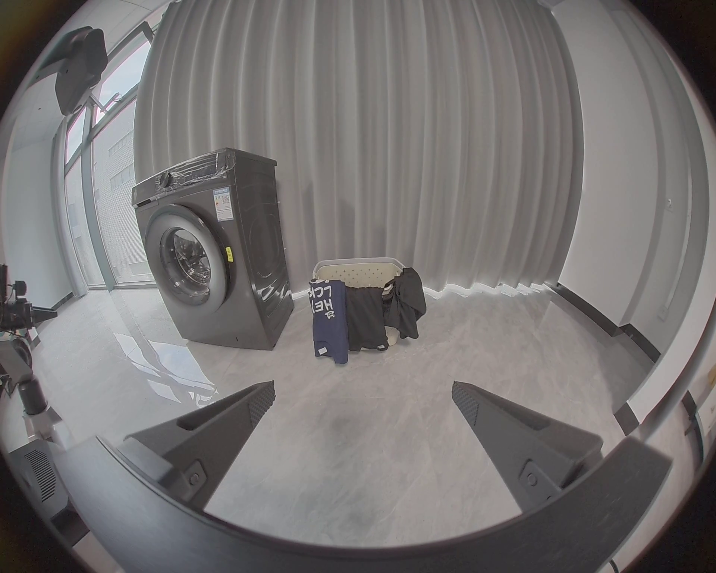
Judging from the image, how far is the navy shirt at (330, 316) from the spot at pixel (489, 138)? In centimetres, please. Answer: Roughly 135.0 centimetres
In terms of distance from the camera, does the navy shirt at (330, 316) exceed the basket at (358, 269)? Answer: No
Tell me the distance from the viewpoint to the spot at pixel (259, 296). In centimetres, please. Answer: Roughly 74.4 centimetres
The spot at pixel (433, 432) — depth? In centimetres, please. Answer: Roughly 51.4 centimetres
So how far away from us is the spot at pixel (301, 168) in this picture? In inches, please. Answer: Roughly 39.5 inches
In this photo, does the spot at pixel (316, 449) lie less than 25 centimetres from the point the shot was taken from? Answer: No
